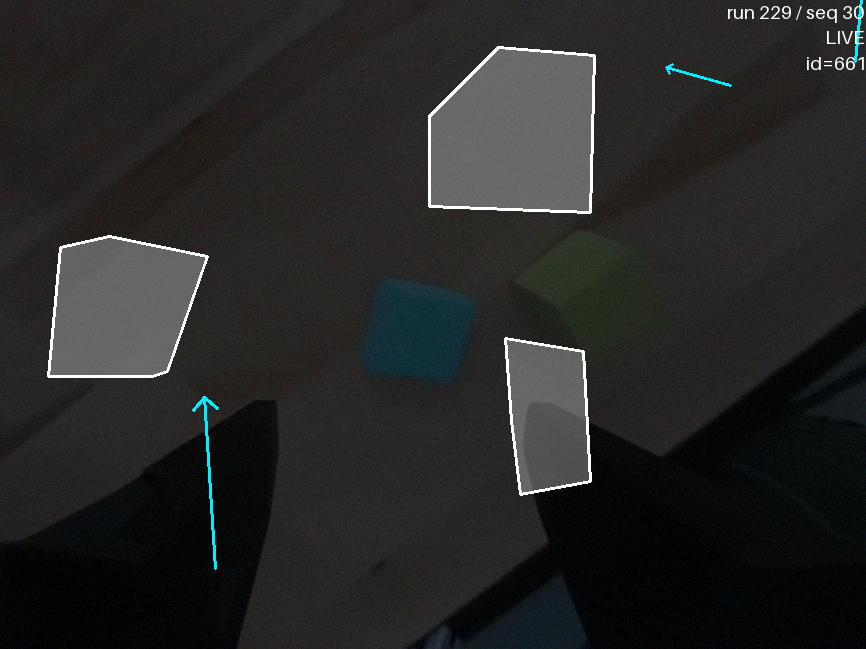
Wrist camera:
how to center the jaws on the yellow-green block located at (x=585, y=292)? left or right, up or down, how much right 6.0 cm / up 0.4 cm
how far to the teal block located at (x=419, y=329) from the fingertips 9.2 cm
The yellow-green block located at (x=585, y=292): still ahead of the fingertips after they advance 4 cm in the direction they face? yes
